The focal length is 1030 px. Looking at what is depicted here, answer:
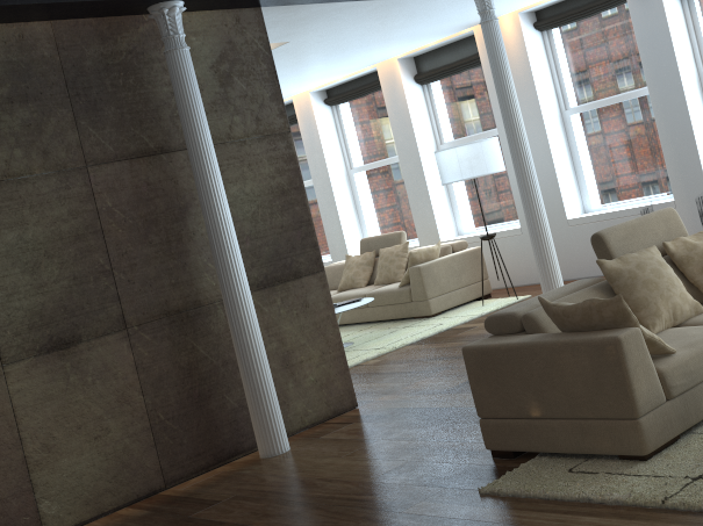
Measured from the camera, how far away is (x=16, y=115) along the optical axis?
6086mm

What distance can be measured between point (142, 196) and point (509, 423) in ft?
9.18

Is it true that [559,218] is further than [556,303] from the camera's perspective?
Yes

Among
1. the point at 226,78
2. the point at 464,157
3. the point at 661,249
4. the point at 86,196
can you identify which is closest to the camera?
the point at 661,249

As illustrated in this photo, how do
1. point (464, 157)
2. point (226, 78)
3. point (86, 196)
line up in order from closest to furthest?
point (86, 196) < point (226, 78) < point (464, 157)

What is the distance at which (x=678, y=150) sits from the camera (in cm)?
986

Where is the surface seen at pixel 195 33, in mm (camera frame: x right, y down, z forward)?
(-1030, -1527, 6866)

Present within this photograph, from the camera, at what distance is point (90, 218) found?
6.29 metres

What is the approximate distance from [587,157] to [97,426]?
6722 millimetres

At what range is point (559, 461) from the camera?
483 centimetres

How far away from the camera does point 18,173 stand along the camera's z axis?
6056 mm

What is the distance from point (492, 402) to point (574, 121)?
667cm

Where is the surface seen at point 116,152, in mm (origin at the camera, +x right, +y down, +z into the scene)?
(-1432, -682, 6441)

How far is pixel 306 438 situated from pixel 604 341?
2.85m

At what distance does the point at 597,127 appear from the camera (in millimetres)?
10936

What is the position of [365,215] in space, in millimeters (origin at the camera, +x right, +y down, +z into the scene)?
(196, -659, 14233)

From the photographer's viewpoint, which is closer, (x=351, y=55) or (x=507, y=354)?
(x=507, y=354)

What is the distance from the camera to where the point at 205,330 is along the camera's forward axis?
670cm

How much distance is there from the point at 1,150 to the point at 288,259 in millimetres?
2015

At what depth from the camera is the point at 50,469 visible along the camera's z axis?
19.7 feet

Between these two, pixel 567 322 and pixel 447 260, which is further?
pixel 447 260

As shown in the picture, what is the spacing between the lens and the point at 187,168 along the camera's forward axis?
22.1 feet

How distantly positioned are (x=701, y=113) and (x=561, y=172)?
1.81m
